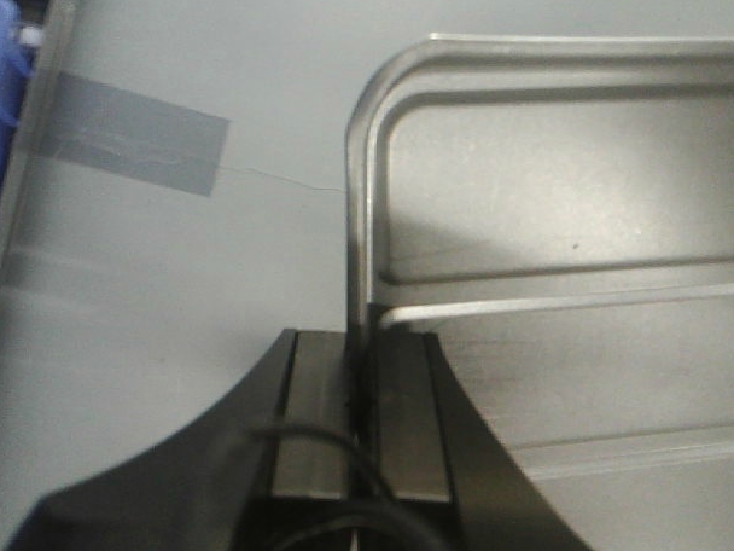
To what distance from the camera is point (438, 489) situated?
0.074m

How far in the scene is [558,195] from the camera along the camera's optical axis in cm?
14.5

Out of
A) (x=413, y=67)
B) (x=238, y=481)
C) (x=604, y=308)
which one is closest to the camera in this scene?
(x=238, y=481)

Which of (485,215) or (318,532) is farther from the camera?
(485,215)

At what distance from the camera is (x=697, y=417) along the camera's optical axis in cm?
16.8

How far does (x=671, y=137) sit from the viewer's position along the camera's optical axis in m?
0.147

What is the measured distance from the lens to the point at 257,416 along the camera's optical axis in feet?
0.275

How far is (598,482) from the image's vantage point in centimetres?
18.1

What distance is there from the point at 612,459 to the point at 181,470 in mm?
130

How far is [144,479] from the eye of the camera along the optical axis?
66mm

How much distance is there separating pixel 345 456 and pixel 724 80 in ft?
0.418

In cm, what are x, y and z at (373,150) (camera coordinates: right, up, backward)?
(0.1, 2.7, -12.6)

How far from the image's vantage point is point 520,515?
0.068 metres

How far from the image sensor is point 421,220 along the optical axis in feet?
0.449

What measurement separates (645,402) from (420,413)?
10.0cm

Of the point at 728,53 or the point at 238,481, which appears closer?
the point at 238,481

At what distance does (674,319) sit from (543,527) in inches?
4.56

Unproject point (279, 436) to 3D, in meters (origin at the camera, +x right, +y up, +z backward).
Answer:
(-0.012, -0.022, -0.081)

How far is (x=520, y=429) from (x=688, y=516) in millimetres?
73

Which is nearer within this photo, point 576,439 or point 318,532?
point 318,532

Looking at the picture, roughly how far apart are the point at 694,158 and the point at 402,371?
9.8 cm

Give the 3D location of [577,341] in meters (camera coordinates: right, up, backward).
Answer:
(0.055, -0.017, -0.159)

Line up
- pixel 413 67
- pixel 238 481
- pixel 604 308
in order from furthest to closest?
1. pixel 604 308
2. pixel 413 67
3. pixel 238 481
